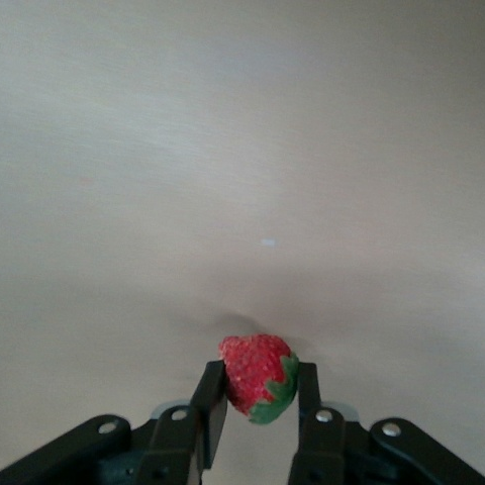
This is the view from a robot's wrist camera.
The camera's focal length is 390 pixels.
A gripper closing on the strawberry near <261, 364> needs an opening of about 2.5 centimetres.
The z-distance from the camera to the strawberry near <261, 364> is 14.0 centimetres.
